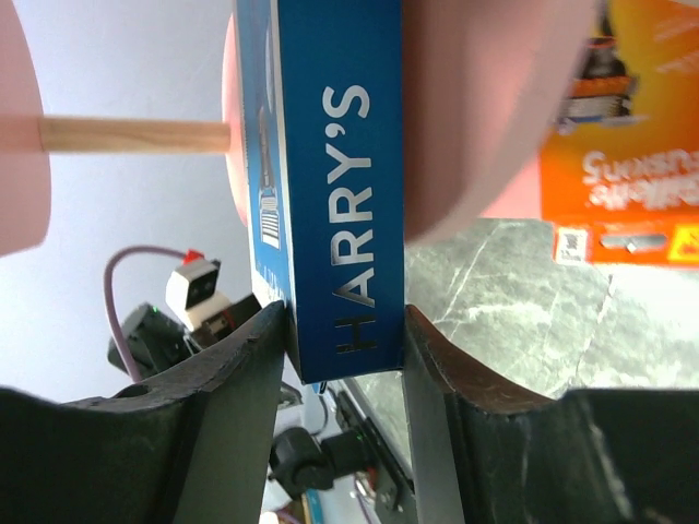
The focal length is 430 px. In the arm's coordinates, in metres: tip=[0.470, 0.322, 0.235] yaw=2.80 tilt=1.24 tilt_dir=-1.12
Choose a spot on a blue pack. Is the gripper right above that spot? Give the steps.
Blue pack: pixel (328, 164)
Where the gripper would land: (644, 273)
Offset right in the image ≈ 0.023 m (as if seen from straight overhead; perspective puts the point's pixel left of the landing spot)
Offset up in the image ≈ 0.049 m
Image right, in the arm's axes = (cos(yaw), sin(yaw)) = (cos(2.80), sin(2.80)) = (-0.942, 0.335)
Image up, in the arm's axes = (-sin(yaw), cos(yaw)) = (-0.335, -0.942)
Move = offset right × image right + offset up × image up = 0.023 × (-0.942, 0.335) + 0.049 × (-0.335, -0.942) = (-0.038, -0.038) m
Goal = tip + move = (0.470, 0.322) + (-0.038, -0.038) = (0.432, 0.284) m
Distance to move = √((-0.038)² + (-0.038)²) = 0.054 m
Lined up (within 0.02 m)? 0.054 ≥ 0.02, so no
